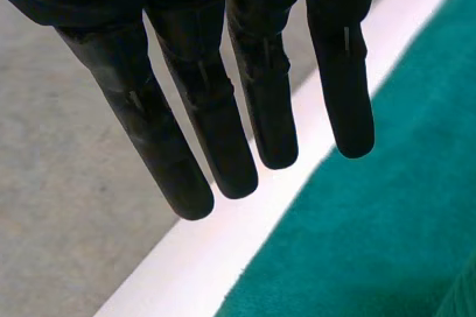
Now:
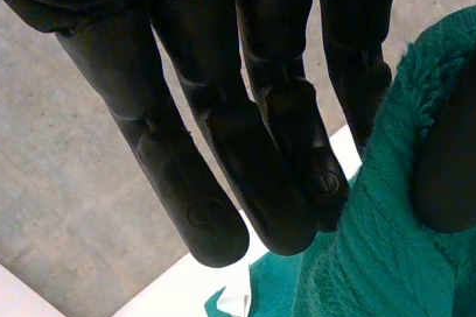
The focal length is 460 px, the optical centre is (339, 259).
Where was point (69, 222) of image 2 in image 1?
out of view
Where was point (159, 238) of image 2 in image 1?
out of view
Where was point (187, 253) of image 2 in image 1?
out of view
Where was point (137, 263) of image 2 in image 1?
out of view
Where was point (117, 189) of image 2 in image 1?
out of view
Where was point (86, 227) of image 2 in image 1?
out of view
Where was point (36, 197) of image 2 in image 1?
out of view
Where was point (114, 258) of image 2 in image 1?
out of view
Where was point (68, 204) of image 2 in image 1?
out of view
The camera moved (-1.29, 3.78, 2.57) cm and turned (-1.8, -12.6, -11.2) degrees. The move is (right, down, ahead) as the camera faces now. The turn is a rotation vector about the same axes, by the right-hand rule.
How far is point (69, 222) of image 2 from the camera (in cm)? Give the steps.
Same point in image 1: out of view, so can't triangulate
Depth ≈ 59.3 cm
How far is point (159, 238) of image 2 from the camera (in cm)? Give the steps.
Same point in image 1: out of view, so can't triangulate
Depth ≈ 63.3 cm
